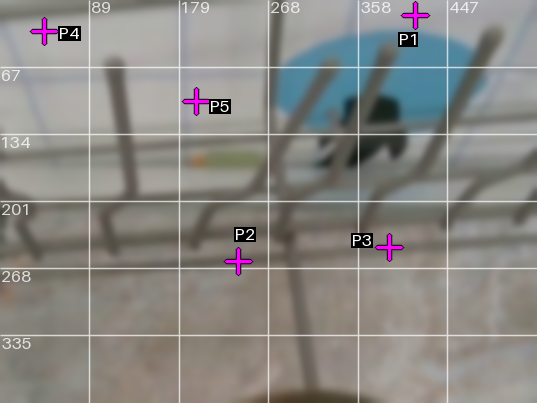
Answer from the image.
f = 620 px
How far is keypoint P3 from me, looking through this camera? 26 cm, roughly.
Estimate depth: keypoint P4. Around 24 cm.
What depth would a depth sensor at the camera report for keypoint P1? It's about 25 cm away.
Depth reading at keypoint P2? It's 25 cm away.
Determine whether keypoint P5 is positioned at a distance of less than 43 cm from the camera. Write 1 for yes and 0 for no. 1
